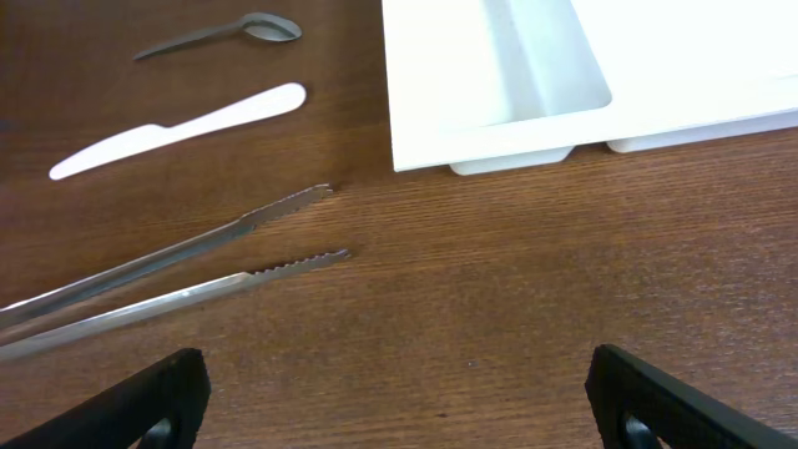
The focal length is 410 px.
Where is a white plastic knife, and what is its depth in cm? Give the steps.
Position in the image: (276, 101)
Opposite edges: (53, 166), (306, 92)
Apparent size = √((306 − 53)² + (166 − 92)²) = 264 px
True size ≈ 17.5 cm
Depth = focal length × true size ÷ apparent size = 410 × 17.5 ÷ 264 = 27.2 cm
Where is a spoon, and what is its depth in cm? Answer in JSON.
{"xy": [269, 26], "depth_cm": 28.9}
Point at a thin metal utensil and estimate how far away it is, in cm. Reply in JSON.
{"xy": [240, 281], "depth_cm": 20.3}
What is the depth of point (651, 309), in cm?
16.7
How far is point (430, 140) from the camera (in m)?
0.165
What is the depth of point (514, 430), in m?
0.155
